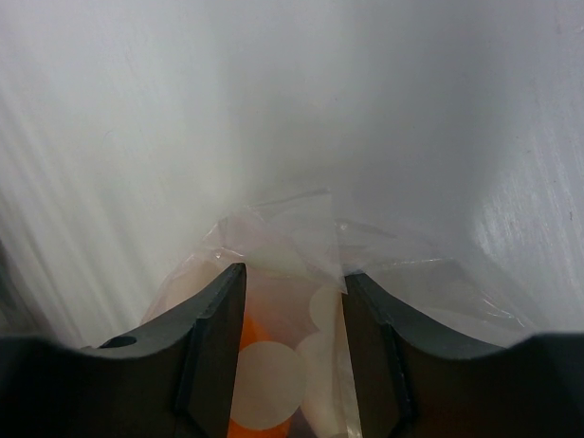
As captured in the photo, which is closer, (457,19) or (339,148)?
(457,19)

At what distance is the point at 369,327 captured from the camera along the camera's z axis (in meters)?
0.096

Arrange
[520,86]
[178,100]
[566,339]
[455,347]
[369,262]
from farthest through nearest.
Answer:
[178,100]
[369,262]
[520,86]
[455,347]
[566,339]

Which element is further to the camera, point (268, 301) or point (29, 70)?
point (29, 70)

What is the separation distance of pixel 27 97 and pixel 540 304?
0.272m

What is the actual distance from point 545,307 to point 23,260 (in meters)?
0.292

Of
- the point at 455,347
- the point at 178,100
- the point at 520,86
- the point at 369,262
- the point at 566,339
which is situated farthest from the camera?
the point at 178,100

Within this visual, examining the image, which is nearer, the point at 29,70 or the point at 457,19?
the point at 457,19

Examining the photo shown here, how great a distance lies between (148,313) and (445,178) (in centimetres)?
17.1

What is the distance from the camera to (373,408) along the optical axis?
0.092 metres

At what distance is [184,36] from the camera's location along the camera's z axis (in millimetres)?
166

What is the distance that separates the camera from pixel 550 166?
0.417ft

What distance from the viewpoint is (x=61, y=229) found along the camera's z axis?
223mm

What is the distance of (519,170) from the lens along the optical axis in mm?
131

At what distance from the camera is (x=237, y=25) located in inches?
6.13

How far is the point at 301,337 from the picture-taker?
151mm

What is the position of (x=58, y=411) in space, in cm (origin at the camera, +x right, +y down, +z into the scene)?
(-2.5, 2.1, 3.9)

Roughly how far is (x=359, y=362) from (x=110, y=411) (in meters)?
0.078

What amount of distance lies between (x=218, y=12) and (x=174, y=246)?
113 mm

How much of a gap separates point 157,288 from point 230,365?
0.106 metres

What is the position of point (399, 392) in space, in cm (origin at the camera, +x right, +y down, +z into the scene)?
(2.0, 3.2, 6.8)

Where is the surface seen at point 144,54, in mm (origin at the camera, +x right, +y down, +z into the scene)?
(-69, -77, 175)

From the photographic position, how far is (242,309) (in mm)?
137
